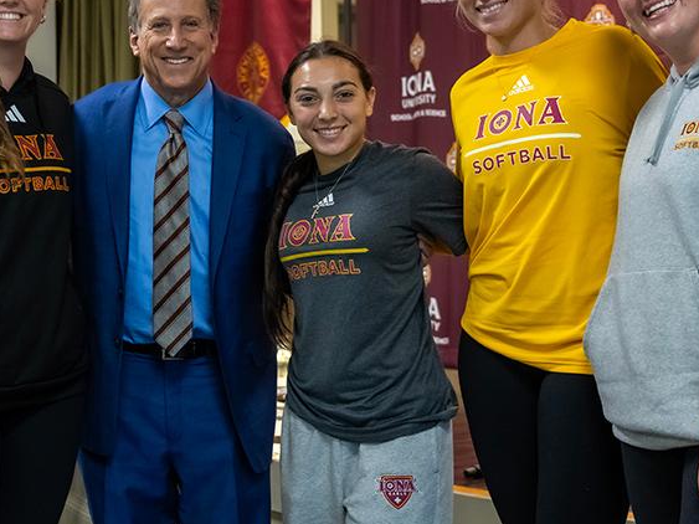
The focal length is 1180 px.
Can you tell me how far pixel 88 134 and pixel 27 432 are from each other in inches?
22.4

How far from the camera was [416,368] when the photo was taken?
2023 millimetres

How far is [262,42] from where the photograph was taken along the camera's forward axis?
5.24 m

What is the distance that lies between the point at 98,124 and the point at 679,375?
1.21 meters

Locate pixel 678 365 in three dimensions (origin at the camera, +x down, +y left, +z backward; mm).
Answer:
(136, -433, -1553)

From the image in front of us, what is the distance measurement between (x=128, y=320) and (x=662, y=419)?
1035mm

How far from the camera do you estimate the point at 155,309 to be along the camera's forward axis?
217cm

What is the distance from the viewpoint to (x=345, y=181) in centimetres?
210

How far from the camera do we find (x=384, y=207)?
80.4 inches

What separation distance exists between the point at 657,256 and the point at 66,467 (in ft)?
3.68

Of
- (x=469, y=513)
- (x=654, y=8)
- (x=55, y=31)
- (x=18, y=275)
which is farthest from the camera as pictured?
(x=55, y=31)

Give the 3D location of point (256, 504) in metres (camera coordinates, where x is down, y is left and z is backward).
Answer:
(0.47, 0.18, -2.31)

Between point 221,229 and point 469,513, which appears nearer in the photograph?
point 221,229

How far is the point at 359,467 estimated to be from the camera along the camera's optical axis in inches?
79.1

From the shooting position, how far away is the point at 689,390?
154cm

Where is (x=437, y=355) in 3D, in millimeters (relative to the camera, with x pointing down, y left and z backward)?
(170, -160, -2139)

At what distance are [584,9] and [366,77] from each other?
2478mm

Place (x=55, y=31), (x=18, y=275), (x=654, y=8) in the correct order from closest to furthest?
(x=654, y=8) < (x=18, y=275) < (x=55, y=31)

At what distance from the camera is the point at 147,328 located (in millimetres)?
2172

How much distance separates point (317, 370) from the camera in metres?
2.03

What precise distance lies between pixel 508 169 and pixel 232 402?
2.31 feet

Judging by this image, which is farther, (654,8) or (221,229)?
(221,229)

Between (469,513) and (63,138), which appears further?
(469,513)
